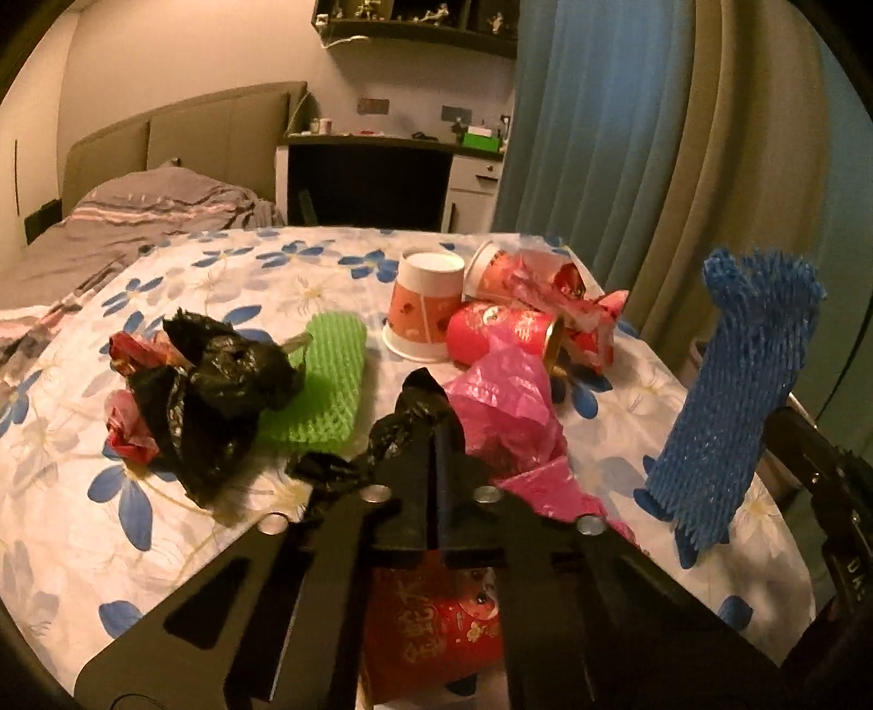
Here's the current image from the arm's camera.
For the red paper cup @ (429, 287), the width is 53 mm.
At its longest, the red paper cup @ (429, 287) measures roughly 96 mm.
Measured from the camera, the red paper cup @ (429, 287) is 253 mm away.
